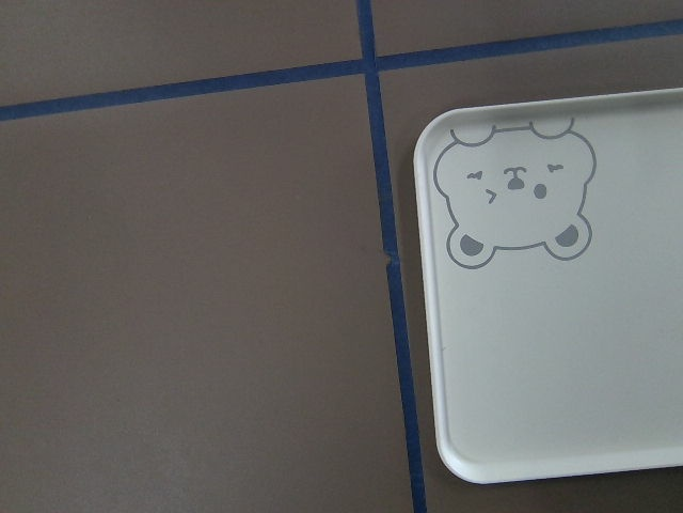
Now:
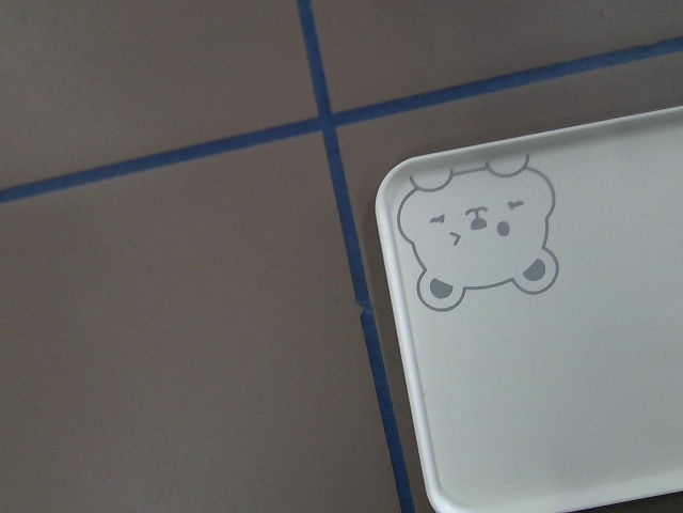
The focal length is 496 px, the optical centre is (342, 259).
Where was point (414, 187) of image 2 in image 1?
[454, 140]
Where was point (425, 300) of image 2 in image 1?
[454, 256]
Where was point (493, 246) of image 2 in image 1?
[528, 208]
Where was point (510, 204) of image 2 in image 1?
[550, 167]
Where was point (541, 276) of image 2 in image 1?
[573, 242]
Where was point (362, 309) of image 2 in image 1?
[389, 259]
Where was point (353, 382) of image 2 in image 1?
[374, 331]
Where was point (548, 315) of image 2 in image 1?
[574, 282]
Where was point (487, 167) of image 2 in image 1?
[530, 126]
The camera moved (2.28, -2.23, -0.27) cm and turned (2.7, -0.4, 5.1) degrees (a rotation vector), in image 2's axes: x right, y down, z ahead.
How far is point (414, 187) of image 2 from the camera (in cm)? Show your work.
Match in image 1: (454, 140)
Lens distortion: small
With the camera's turn undone = (454, 140) rotated by (-2.7, 0.4, -5.1) degrees = (447, 155)
Parallax in x = 447 - 414 = 33 px
Pixels from centre = 447 - 342 = 105 px
Depth = (focal length * move right - pixels from centre * move ahead) / parallax = (496 * 2.28 - 105 * (-0.27)) / 33 = (1130.88 - (-28.35)) / 33 = 1159.23 / 33 = 35.1 cm
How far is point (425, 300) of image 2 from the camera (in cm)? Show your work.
Match in image 1: (454, 256)
Lens distortion: small
With the camera's turn undone = (454, 256) rotated by (-2.7, 0.4, -5.1) degrees = (458, 269)
Parallax in x = 458 - 425 = 33 px
Pixels from centre = 458 - 342 = 116 px
Depth = (focal length * move right - pixels from centre * move ahead) / parallax = (496 * 2.28 - 116 * (-0.27)) / 33 = (1130.88 - (-31.32)) / 33 = 1162.2 / 33 = 35.2 cm
